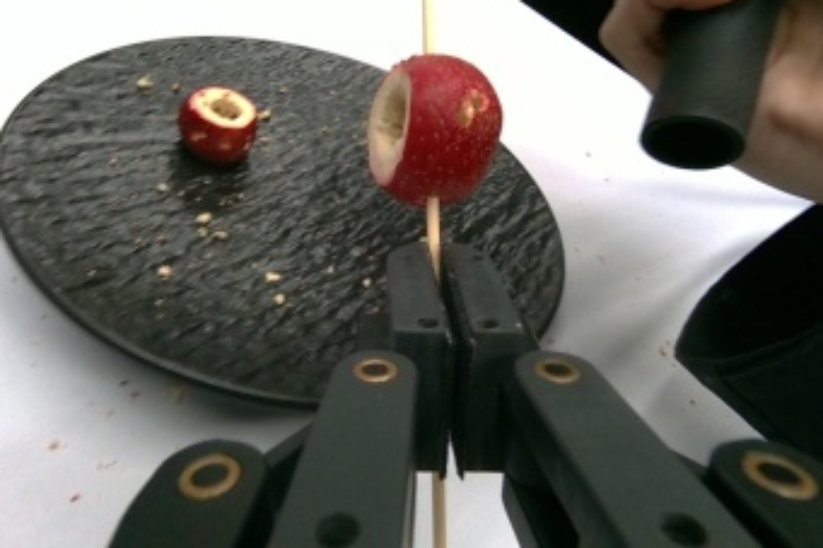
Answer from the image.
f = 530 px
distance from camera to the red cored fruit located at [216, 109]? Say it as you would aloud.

Twenty-one centimetres

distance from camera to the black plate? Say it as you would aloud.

Seventeen centimetres

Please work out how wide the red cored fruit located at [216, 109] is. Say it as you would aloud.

Three centimetres

